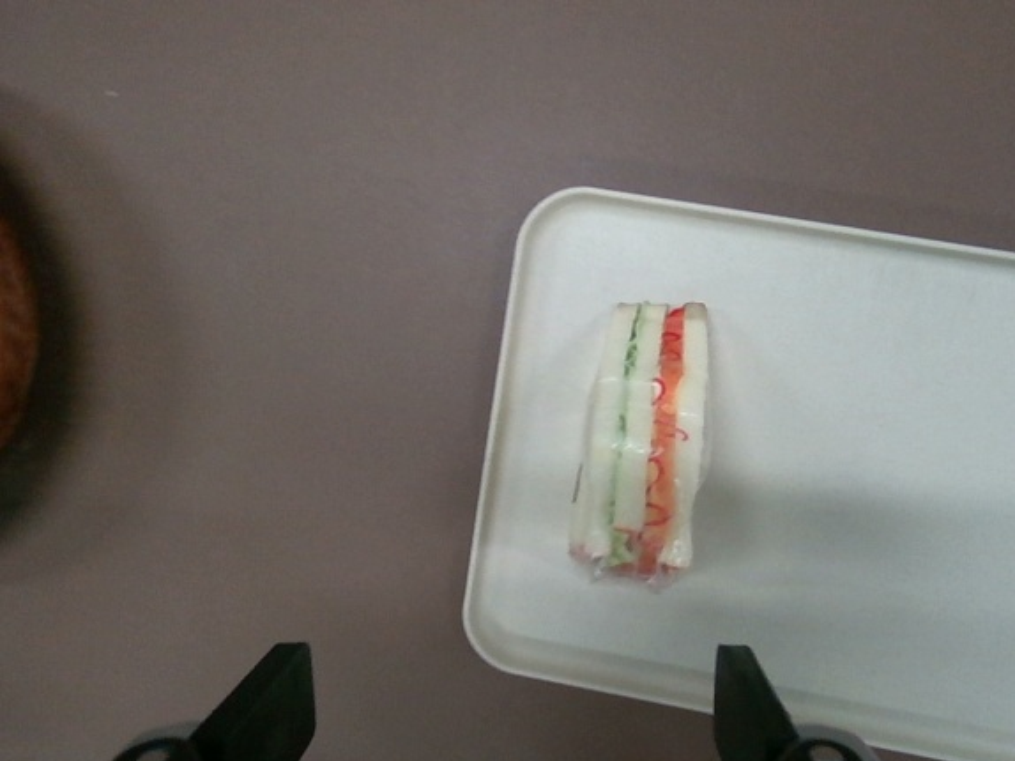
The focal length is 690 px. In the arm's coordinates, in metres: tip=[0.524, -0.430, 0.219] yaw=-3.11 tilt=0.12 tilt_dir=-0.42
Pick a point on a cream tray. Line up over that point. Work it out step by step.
Cream tray: pixel (920, 531)
Going straight down, the gripper lands at: (576, 519)
Offset right in the image ≈ 0.175 m
Offset up in the image ≈ -0.024 m
Image right, in the arm's axes = (cos(yaw), sin(yaw)) = (cos(-3.11), sin(-3.11)) = (-1.000, -0.032)
Image up, in the arm's axes = (-sin(yaw), cos(yaw)) = (0.032, -1.000)
Move = offset right × image right + offset up × image up = 0.175 × (-1.000, -0.032) + (-0.024) × (0.032, -1.000) = (-0.176, 0.018) m
Goal = tip + move = (0.524, -0.430) + (-0.176, 0.018) = (0.348, -0.412) m
Distance to move = √((-0.176)² + 0.018²) = 0.177 m
Lined up to begin with (within 0.02 m)? 0.177 ≥ 0.02, so no
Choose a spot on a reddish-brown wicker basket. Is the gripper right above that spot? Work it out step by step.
Reddish-brown wicker basket: pixel (15, 338)
Going straight down, the gripper lands at: (576, 519)
Offset right in the image ≈ -0.297 m
Offset up in the image ≈ 0.081 m
Image right, in the arm's axes = (cos(yaw), sin(yaw)) = (cos(-3.11), sin(-3.11)) = (-1.000, -0.032)
Image up, in the arm's axes = (-sin(yaw), cos(yaw)) = (0.032, -1.000)
Move = offset right × image right + offset up × image up = -0.297 × (-1.000, -0.032) + 0.081 × (0.032, -1.000) = (0.300, -0.071) m
Goal = tip + move = (0.524, -0.430) + (0.300, -0.071) = (0.824, -0.501) m
Distance to move = √(0.300² + (-0.071)²) = 0.308 m
Lined up (within 0.02 m)? 0.308 ≥ 0.02, so no
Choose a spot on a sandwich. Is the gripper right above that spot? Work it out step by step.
Sandwich: pixel (644, 445)
Going straight down, the gripper lands at: (576, 519)
Offset right in the image ≈ 0.030 m
Offset up in the image ≈ 0.032 m
Image right, in the arm's axes = (cos(yaw), sin(yaw)) = (cos(-3.11), sin(-3.11)) = (-1.000, -0.032)
Image up, in the arm's axes = (-sin(yaw), cos(yaw)) = (0.032, -1.000)
Move = offset right × image right + offset up × image up = 0.030 × (-1.000, -0.032) + 0.032 × (0.032, -1.000) = (-0.029, -0.033) m
Goal = tip + move = (0.524, -0.430) + (-0.029, -0.033) = (0.495, -0.463) m
Distance to move = √((-0.029)² + (-0.033)²) = 0.044 m
Lined up (within 0.02 m)? 0.044 ≥ 0.02, so no
